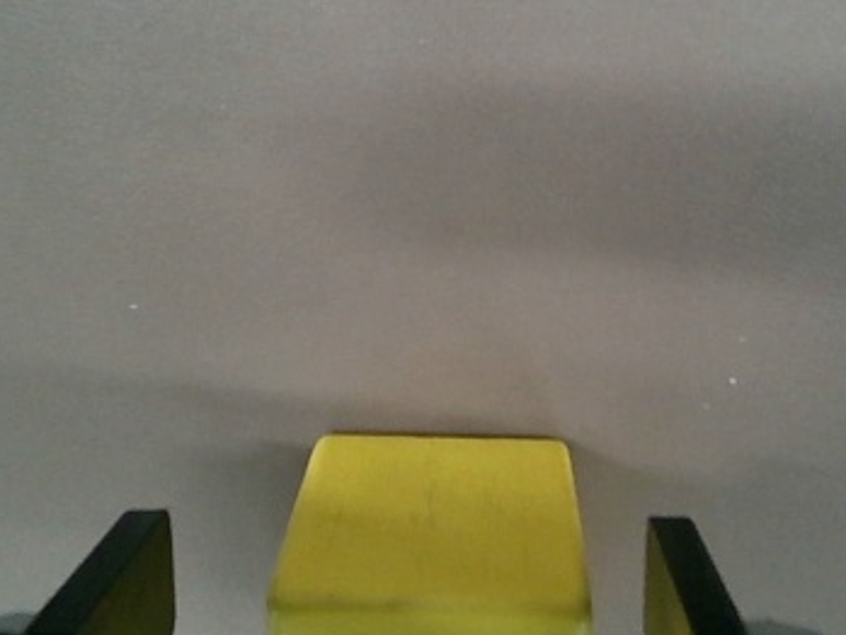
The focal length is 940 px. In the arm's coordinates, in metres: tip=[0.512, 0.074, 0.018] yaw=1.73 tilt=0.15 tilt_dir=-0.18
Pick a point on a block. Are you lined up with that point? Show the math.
Block: pixel (427, 604)
Going straight down, the gripper lands at: (416, 551)
Error right in the image ≈ 0.004 m
Error up in the image ≈ 0.007 m (as if seen from straight overhead; perspective puts the point's pixel below the landing spot)
Image right, in the arm's axes = (cos(yaw), sin(yaw)) = (cos(1.73), sin(1.73)) = (-0.159, 0.987)
Image up, in the arm's axes = (-sin(yaw), cos(yaw)) = (-0.987, -0.159)
Move = error right × image right + error up × image up = 0.004 × (-0.159, 0.987) + 0.007 × (-0.987, -0.159) = (-0.008, 0.003) m
New position = tip + move = (0.512, 0.074) + (-0.008, 0.003) = (0.504, 0.077) m
Distance to move = √((-0.008)² + 0.003²) = 0.009 m
Lined up (within 0.02 m)? 0.009 < 0.02, so yes
